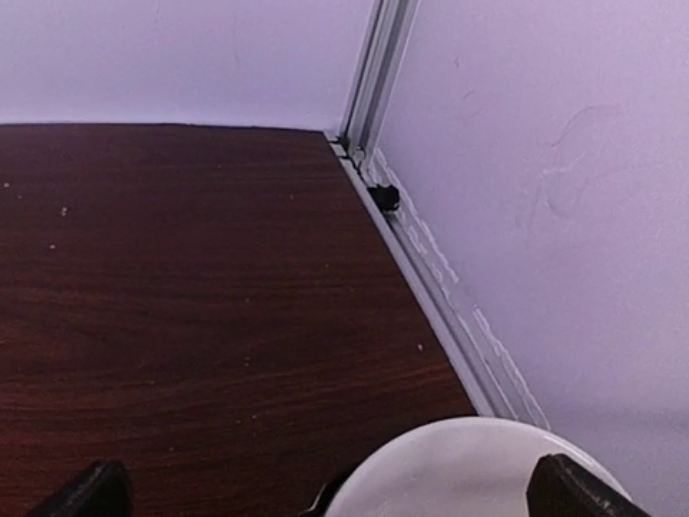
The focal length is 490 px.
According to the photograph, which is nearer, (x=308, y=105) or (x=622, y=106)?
(x=622, y=106)

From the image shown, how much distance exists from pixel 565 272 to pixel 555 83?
0.377 ft

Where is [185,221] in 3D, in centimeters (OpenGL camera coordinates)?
(-10.3, 2.4, -30.5)

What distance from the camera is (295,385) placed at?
0.233 meters

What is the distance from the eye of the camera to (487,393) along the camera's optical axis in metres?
0.308

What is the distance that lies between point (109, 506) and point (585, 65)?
0.968 ft

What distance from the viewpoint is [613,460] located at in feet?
0.747

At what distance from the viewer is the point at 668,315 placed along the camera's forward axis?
0.669ft

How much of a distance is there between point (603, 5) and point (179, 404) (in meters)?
0.303

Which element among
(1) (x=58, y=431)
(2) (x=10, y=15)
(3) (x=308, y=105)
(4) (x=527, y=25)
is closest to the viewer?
(1) (x=58, y=431)

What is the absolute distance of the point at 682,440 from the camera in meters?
0.189

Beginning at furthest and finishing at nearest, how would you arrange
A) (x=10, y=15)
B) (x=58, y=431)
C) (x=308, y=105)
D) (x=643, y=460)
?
(x=308, y=105) > (x=10, y=15) > (x=643, y=460) > (x=58, y=431)

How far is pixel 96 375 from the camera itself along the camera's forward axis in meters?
0.203

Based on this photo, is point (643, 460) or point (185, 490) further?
point (643, 460)

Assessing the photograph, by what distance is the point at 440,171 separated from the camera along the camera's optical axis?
1.274 feet

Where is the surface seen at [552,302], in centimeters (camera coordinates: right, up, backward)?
(12.8, -2.8, -28.0)

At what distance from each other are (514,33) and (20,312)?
0.346 m

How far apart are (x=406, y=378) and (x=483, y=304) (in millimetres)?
118

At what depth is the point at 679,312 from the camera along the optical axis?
19.7 centimetres

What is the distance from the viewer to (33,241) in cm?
25.3

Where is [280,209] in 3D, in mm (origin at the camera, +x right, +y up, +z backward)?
(-45, 34, -339)

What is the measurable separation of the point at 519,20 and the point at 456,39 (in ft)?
0.242

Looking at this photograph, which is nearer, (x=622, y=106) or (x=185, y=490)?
(x=185, y=490)
